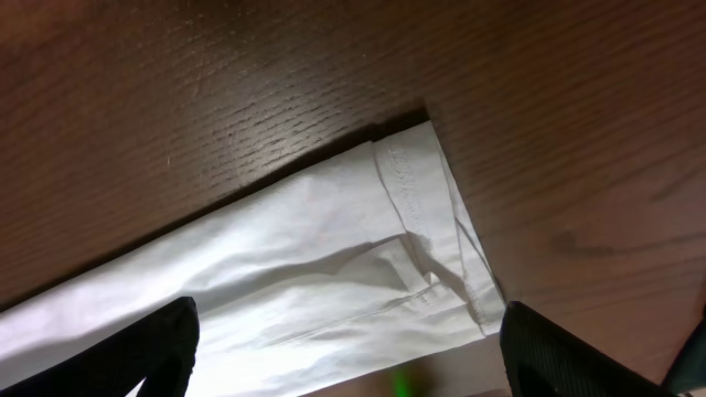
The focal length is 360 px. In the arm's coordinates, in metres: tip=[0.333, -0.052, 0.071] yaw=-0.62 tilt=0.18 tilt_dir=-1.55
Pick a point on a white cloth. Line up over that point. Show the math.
White cloth: at (332, 271)
Where the gripper would land: (331, 176)
Gap right in the picture: about -0.001 m
Gap up in the picture: about -0.066 m
Picture right, in the arm's axes = (cos(yaw), sin(yaw)) = (cos(-0.62), sin(-0.62)) = (0.814, -0.581)
Picture up, in the arm's axes = (-sin(yaw), cos(yaw)) = (0.581, 0.814)
Move = gap right * picture right + gap up * picture up = -0.001 * (0.814, -0.581) + (-0.066) * (0.581, 0.814) = (-0.039, -0.053) m
Goal = tip + move = (0.333, -0.052) + (-0.039, -0.053) = (0.294, -0.105) m
Distance to move = sqrt((-0.039)^2 + (-0.053)^2) = 0.066 m
Lined up already (within 0.02 m)? 0.066 >= 0.02, so no
